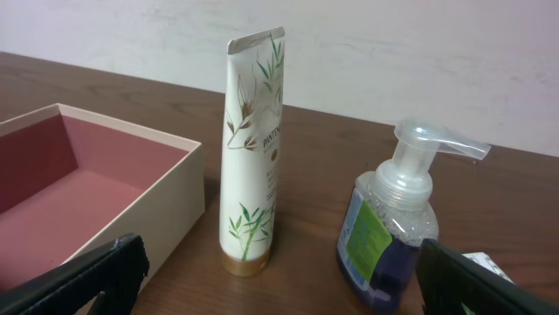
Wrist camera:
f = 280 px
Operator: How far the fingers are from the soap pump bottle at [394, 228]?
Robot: 13.7 cm.
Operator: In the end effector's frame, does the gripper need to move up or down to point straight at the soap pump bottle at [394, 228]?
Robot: Down.
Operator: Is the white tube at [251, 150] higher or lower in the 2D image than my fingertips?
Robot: Higher.
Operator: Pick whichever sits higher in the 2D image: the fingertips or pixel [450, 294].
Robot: The fingertips.
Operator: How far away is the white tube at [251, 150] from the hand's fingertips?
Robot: 9.9 cm.
